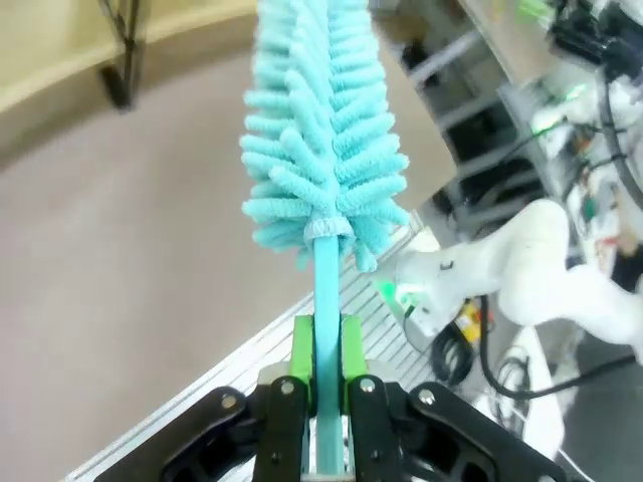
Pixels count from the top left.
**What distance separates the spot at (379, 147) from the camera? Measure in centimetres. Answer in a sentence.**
That's 14.0 centimetres.

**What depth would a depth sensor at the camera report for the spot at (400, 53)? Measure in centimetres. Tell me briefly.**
Depth: 201.2 centimetres.

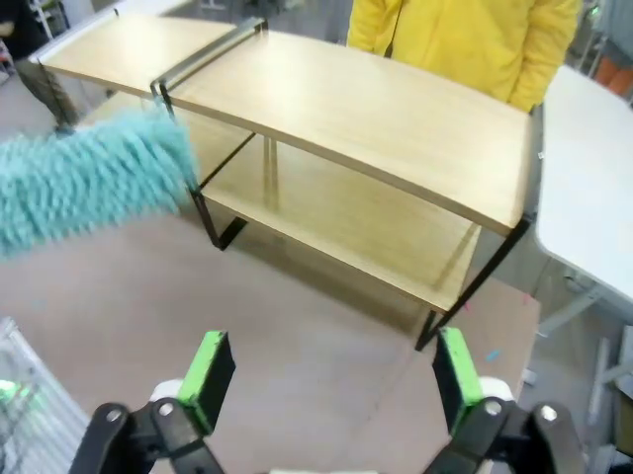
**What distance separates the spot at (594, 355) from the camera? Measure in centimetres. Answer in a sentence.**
That's 140.1 centimetres.

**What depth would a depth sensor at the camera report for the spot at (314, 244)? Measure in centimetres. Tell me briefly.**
Depth: 47.4 centimetres.

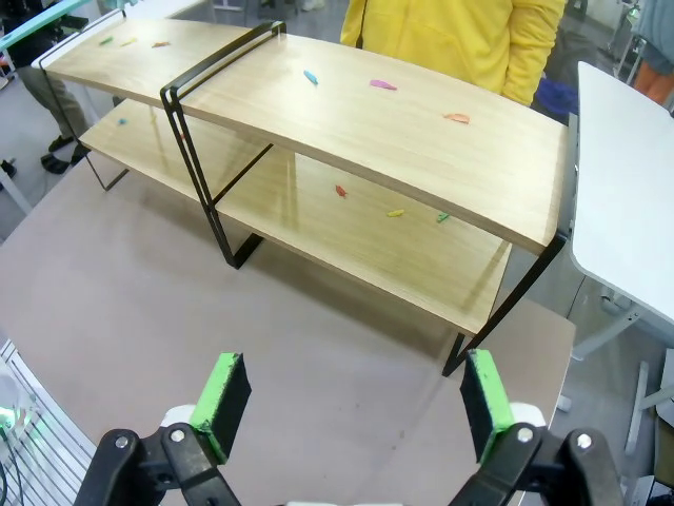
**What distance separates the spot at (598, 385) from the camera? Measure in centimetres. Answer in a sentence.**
That's 140.2 centimetres.

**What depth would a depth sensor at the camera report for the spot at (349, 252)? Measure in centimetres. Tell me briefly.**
Depth: 48.2 centimetres.

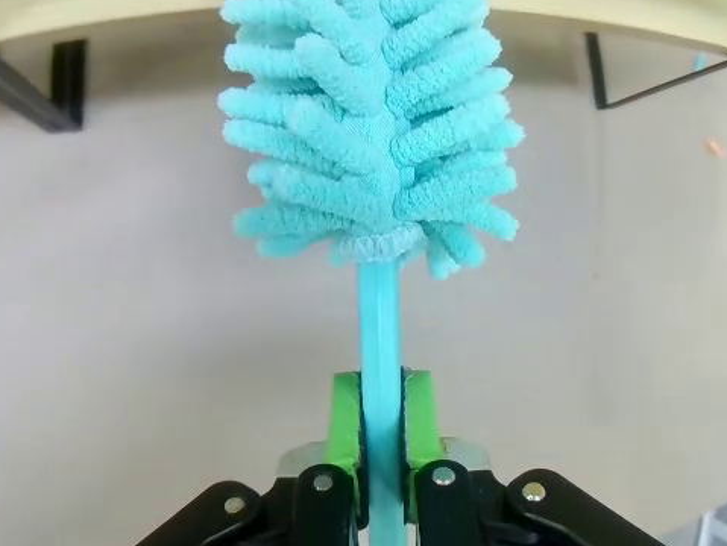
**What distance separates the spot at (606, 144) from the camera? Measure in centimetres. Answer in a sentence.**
That's 41.2 centimetres.

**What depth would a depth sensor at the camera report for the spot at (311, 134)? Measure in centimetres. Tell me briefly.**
Depth: 10.8 centimetres.

